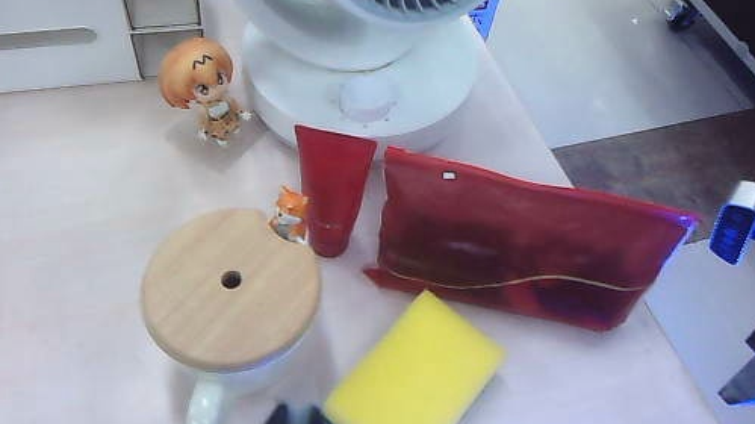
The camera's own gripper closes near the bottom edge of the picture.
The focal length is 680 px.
Input: How much farther forward along the tool axis is the round wooden lid near (x=230, y=289) than the fingertips? [inches]
Output: 9.5 inches
Input: how much left or right till im lined up with the round wooden lid near (x=230, y=289)
[inches]
Output: Left by 2.8 inches
